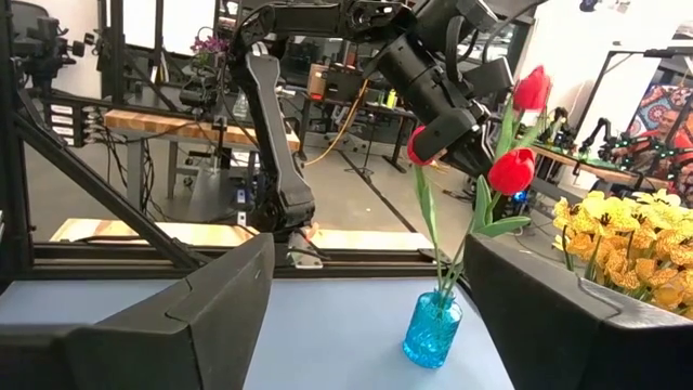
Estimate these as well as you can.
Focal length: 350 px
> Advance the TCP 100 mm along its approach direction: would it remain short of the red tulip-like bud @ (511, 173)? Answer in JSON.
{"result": true}
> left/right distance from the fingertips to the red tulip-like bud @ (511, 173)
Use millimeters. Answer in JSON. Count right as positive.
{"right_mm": 140}
